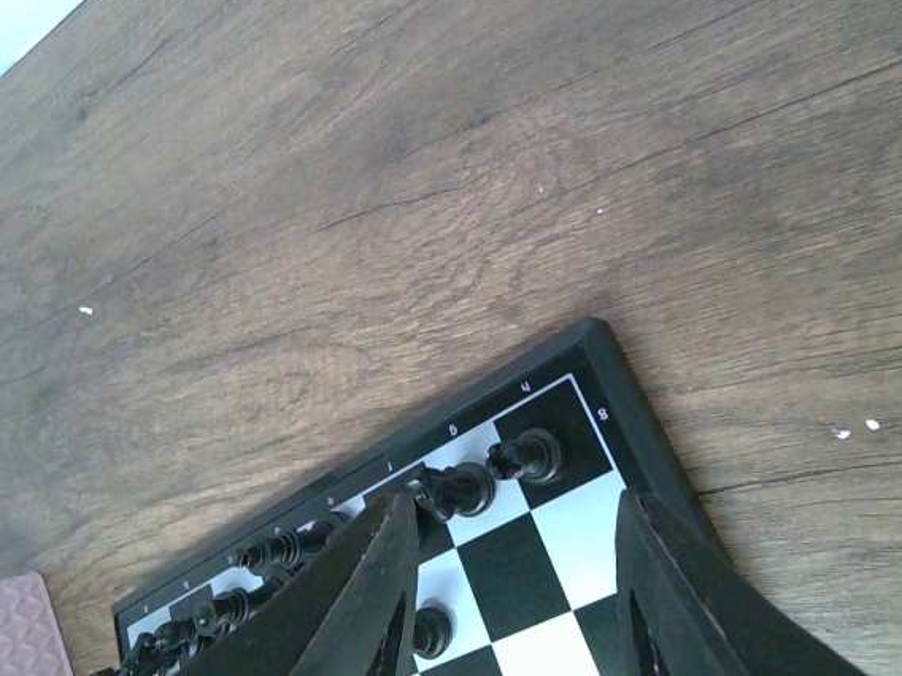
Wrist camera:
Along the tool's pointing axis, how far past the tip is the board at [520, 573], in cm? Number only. 7.1
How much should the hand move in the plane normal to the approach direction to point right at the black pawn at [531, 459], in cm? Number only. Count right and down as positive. 0.5, 4.9
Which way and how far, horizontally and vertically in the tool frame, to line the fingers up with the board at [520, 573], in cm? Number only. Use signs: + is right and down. 0.2, 8.9
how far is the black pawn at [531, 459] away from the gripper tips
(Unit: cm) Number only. 9.3
